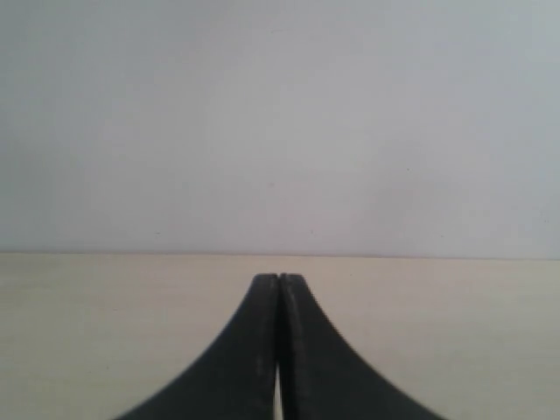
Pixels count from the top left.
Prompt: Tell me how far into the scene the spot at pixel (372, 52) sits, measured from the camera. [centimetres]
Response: It's roughly 62.0 cm from the lens.

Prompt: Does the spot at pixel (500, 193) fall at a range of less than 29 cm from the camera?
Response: no

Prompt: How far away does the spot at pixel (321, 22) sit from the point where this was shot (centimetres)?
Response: It's about 59.9 cm away.

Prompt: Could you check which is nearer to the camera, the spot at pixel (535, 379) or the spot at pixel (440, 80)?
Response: Looks like the spot at pixel (535, 379).

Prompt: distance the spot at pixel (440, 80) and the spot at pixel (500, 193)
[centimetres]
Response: I'd say 22.0 cm.

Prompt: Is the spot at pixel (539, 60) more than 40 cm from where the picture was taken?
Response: yes

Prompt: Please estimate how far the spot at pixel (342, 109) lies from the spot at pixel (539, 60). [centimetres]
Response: Somewhere around 29.5 cm.

